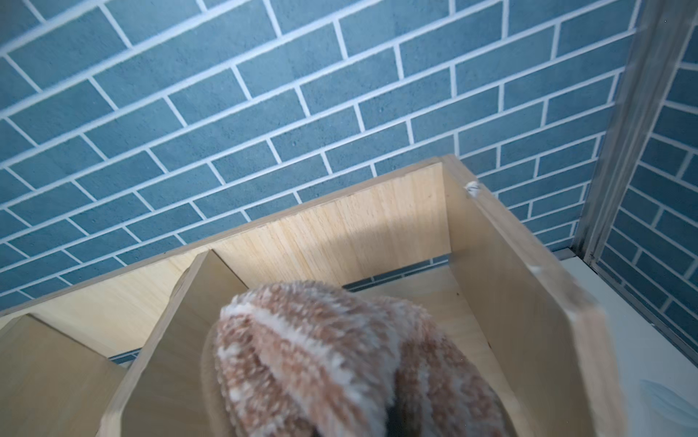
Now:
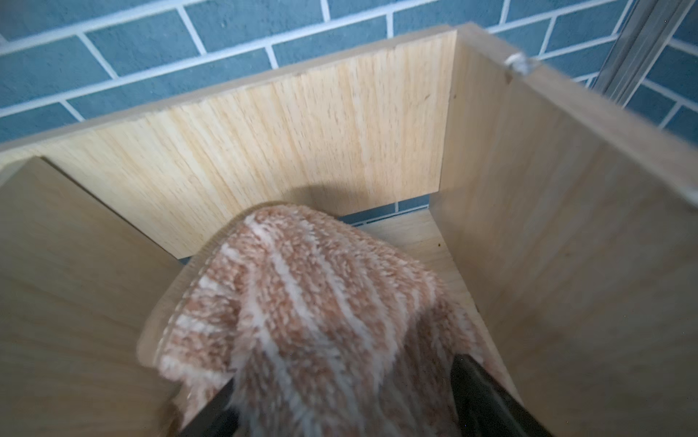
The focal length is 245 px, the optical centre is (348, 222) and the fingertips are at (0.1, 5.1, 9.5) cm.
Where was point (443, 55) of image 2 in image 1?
[435, 174]
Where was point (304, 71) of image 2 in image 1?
[352, 193]
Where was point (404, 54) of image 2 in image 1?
[411, 177]
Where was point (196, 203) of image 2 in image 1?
[284, 269]
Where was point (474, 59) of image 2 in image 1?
[452, 180]
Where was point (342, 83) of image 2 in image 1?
[374, 196]
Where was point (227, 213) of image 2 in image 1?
[302, 277]
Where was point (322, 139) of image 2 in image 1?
[364, 226]
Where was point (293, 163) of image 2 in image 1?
[346, 242]
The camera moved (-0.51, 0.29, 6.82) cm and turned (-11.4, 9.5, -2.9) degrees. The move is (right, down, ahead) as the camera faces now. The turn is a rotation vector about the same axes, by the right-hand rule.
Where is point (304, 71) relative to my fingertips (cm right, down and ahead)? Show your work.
In image 1: (352, 193)
Lens distortion: small, but non-square pixels can throw off triangulation
Depth by eye ≈ 10.4 cm
Right of the camera ≈ -1.9 cm
Down from the camera ≈ -6.0 cm
From the fingertips = (right, down, depth) − fingertips = (-1.9, -6.0, 10.4) − (0.1, 5.1, 9.5) = (-2.0, -11.1, 0.9) cm
Would closing now pinch that exact spot? no
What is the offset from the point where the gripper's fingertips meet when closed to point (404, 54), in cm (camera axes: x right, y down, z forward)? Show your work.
In image 1: (411, 177)
Lens distortion: small
Without the rotation = (411, 177) rotated by (11.4, -9.5, 2.9) degrees = (375, 128)
Disparity in y = 128 − 54 = 74 px
Pixels from centre = 128 − 222 = -94 px
Depth = (focal length × move down − pixels from centre × move ahead) / disparity = (245 × 0.29 − (-94) × 6.82) / 74 = (71.05 − (-641.08)) / 74 = 712.13 / 74 = 9.6 cm
Right of the camera ≈ 2.2 cm
Down from the camera ≈ -6.2 cm
From the fingertips = (right, down, depth) − fingertips = (2.2, -6.2, 9.6) − (0.1, 5.1, 9.5) = (2.1, -11.3, 0.1) cm
Would closing now pinch that exact spot? no
